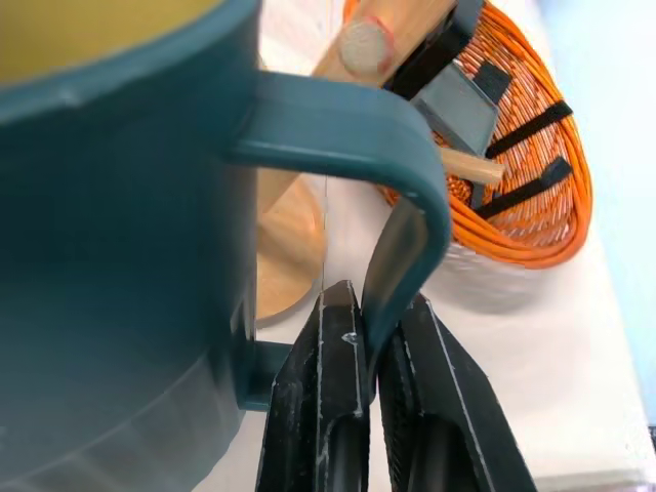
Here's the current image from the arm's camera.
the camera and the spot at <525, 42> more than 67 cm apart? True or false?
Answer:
false
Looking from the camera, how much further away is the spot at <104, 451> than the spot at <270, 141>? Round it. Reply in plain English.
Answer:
Approximately 2 cm.
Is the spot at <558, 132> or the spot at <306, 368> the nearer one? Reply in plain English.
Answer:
The spot at <306, 368>, it seems.
